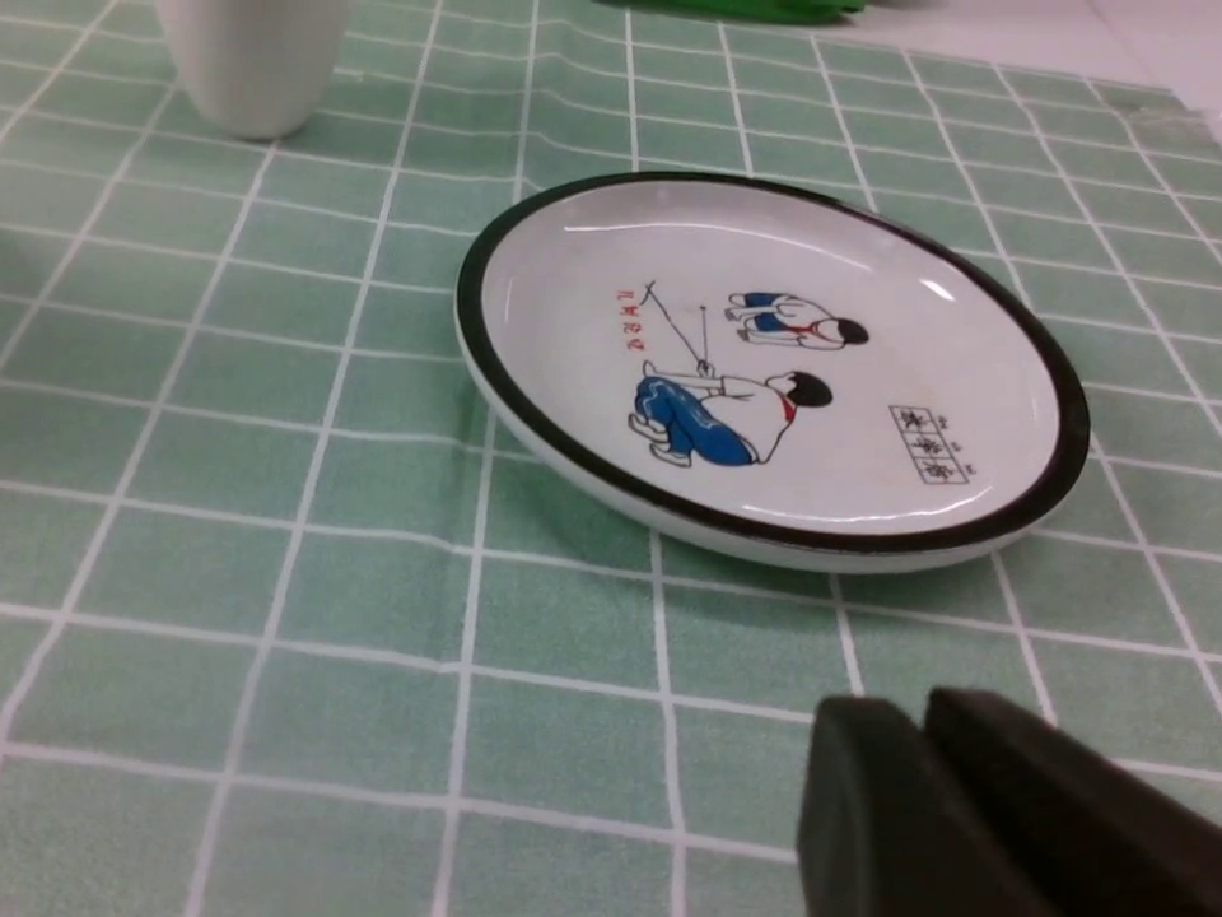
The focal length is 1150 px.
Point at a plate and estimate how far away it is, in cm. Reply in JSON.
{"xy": [758, 364], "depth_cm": 37.8}
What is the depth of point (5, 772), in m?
0.245
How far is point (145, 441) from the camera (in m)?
0.324
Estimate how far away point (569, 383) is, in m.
0.358
